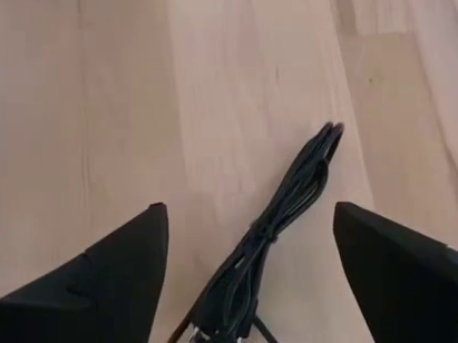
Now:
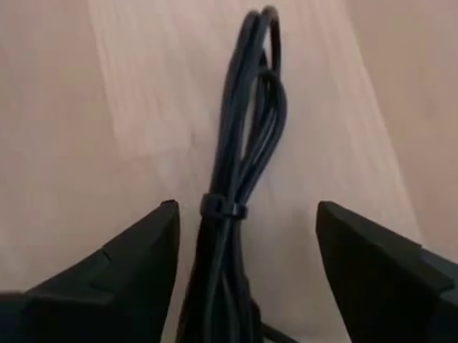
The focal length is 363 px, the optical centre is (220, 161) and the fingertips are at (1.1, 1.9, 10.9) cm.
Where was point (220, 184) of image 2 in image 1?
[268, 216]
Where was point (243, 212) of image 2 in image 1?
[274, 238]
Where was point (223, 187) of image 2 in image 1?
[269, 219]
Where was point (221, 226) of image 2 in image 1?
[259, 241]
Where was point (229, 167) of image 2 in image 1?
[277, 208]
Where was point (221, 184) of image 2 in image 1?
[269, 216]
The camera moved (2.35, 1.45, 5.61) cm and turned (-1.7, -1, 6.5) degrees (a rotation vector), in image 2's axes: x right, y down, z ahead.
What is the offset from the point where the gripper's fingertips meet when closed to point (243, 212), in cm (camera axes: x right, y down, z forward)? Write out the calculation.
In image 1: (274, 238)
Lens distortion: small
Corrected for the turn = (274, 238) rotated by (1.7, 1, -6.5) degrees = (288, 220)
Disparity in x = 288 - 243 = 45 px
Pixels from centre = 288 - 220 = 68 px
Depth = (focal length × move right - pixels from centre × move ahead) / disparity = (363 × 2.35 - 68 × 5.61) / 45 = (853.05 - 381.48) / 45 = 471.57 / 45 = 10.5 cm
Right of the camera = (x - centre x) × depth / focal length = (243 - 220) × 10.5 / 363 = 0.7 cm
Down from the camera = (y - centre y) × depth / focal length = (212 - 161) × 10.5 / 363 = 1.5 cm
Offset = (right, down, depth) - fingertips = (0.7, 1.5, 10.5) - (1.1, 1.9, 10.9) = (-0.4, -0.4, -0.4) cm
Between the fingers? yes
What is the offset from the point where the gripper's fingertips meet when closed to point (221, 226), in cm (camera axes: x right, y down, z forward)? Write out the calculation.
In image 1: (259, 241)
Lens distortion: small
Corrected for the turn = (259, 241) rotated by (1.7, 1, -6.5) degrees = (273, 225)
Disparity in x = 273 - 221 = 52 px
Pixels from centre = 273 - 220 = 53 px
Depth = (focal length × move right - pixels from centre × move ahead) / disparity = (363 × 2.35 - 53 × 5.61) / 52 = (853.05 - 297.33) / 52 = 555.72 / 52 = 10.7 cm
Right of the camera = (x - centre x) × depth / focal length = (221 - 220) × 10.7 / 363 = 0.0 cm
Down from the camera = (y - centre y) × depth / focal length = (226 - 161) × 10.7 / 363 = 1.9 cm
Offset = (right, down, depth) - fingertips = (0.0, 1.9, 10.7) - (1.1, 1.9, 10.9) = (-1.1, 0.0, -0.2) cm
Between the fingers? yes
